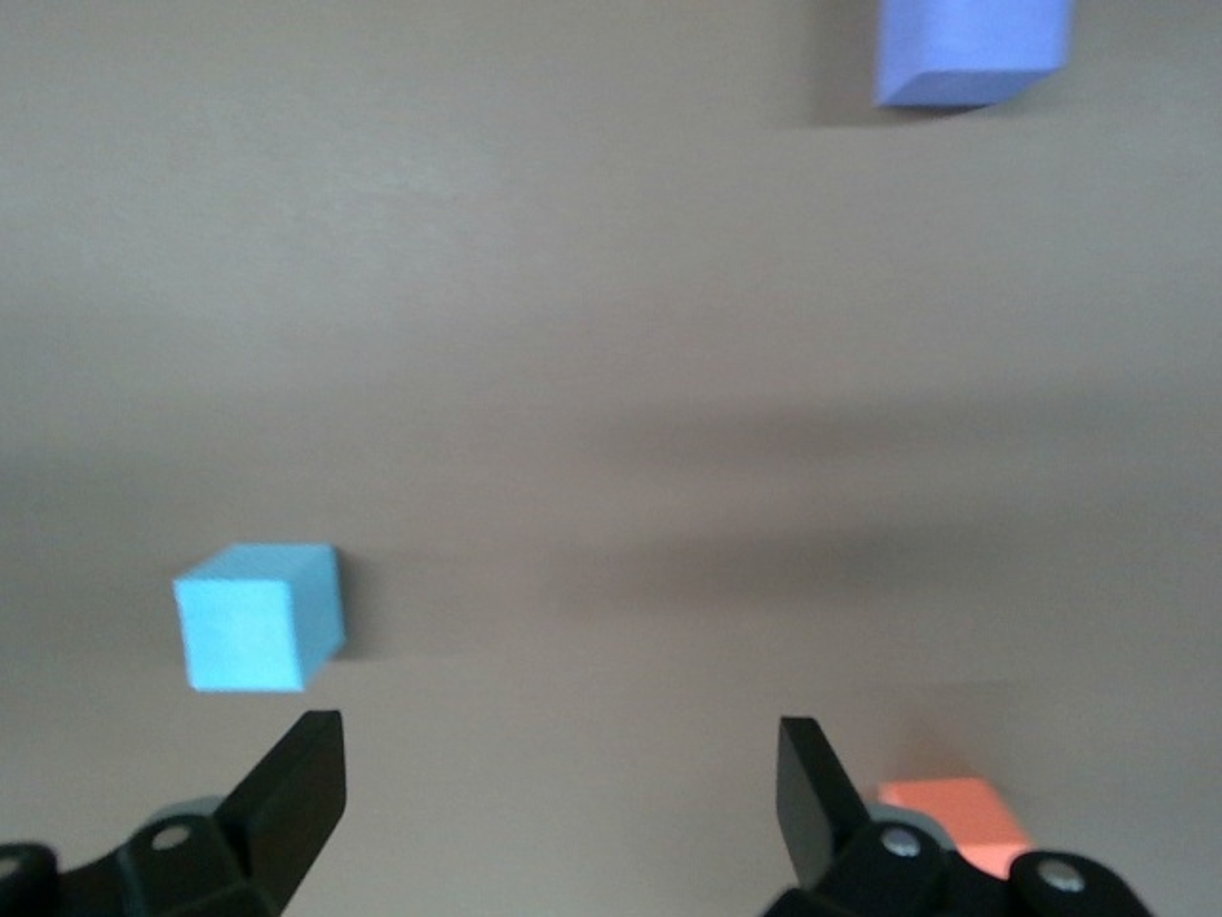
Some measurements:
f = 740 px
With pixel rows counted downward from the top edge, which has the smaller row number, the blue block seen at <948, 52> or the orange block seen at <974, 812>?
The blue block

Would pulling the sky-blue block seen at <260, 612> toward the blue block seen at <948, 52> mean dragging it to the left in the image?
No

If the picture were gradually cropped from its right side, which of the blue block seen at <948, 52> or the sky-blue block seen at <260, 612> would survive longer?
The sky-blue block

